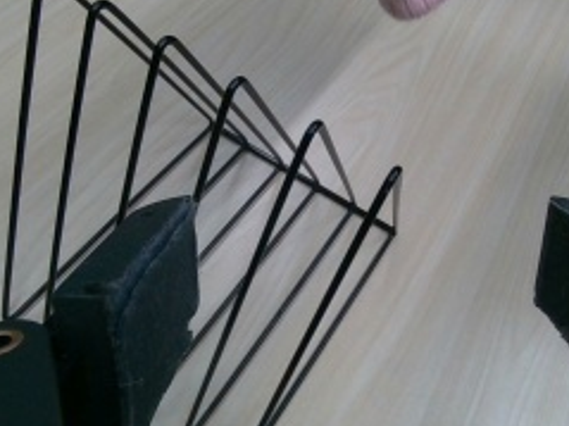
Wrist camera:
> Work out how far the rack at (213,222) is from the camera's viewpoint.
36 centimetres.
> Work out whether point (277,39) or point (334,410) is the more distant one.
Point (277,39).
